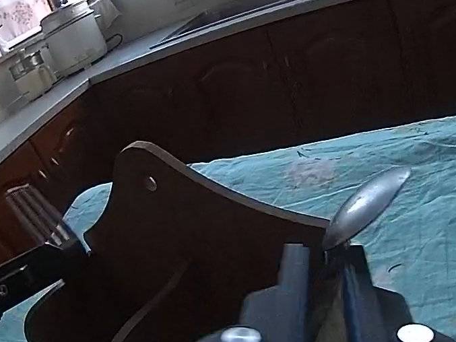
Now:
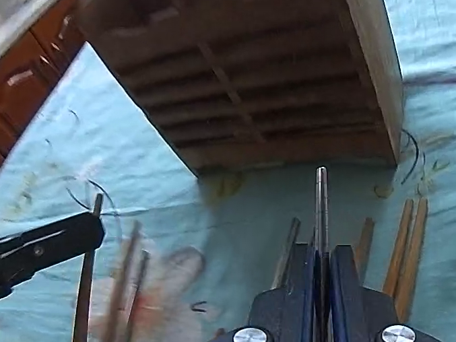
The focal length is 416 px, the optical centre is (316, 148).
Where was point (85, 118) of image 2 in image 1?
hidden
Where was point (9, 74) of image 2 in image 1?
[5, 185]
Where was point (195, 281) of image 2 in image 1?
out of view
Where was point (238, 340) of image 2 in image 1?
on the gripper
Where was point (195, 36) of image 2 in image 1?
out of view
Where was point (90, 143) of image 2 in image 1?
out of view
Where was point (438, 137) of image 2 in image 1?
out of view
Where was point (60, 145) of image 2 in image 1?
hidden
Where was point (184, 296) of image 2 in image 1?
out of view
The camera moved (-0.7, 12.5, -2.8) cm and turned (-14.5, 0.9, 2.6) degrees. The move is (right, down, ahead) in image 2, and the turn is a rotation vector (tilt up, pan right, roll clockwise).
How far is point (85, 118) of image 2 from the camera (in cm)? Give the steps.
In image 1: hidden, so can't triangulate
Depth ≈ 40.5 cm
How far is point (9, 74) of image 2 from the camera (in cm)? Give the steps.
In image 1: (5, 185)
Lens distortion: too large to triangulate
Depth ≈ 95.3 cm
